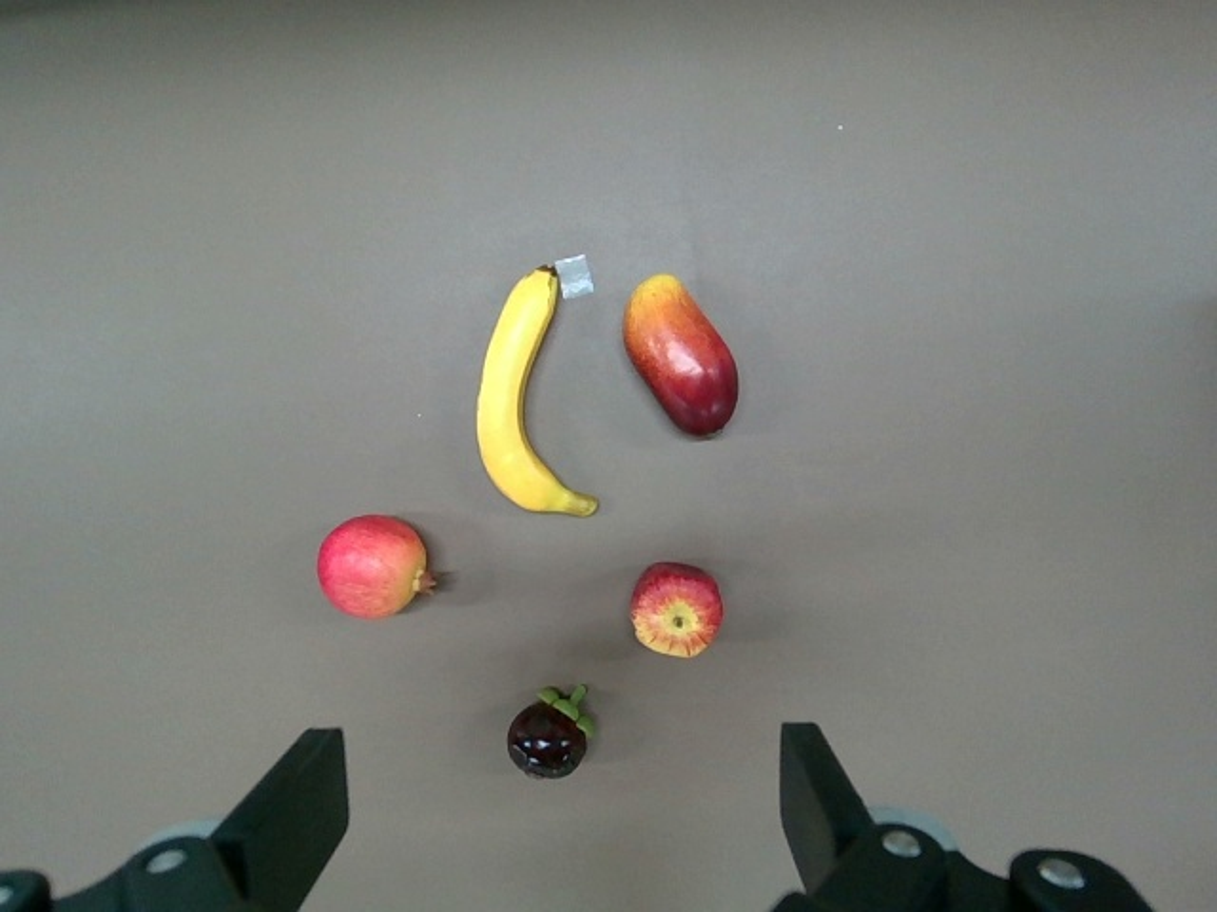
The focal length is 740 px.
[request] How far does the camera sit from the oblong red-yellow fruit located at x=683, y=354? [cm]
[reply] approximately 51.4 centimetres
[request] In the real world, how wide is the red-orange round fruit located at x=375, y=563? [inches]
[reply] approximately 3.1 inches
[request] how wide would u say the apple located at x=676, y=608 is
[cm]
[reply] approximately 6.7 centimetres
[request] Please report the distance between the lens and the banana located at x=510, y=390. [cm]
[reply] approximately 54.2 centimetres
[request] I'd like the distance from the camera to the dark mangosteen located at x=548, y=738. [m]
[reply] approximately 0.552 metres
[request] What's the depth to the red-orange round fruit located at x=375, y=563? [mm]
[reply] approximately 530 millimetres
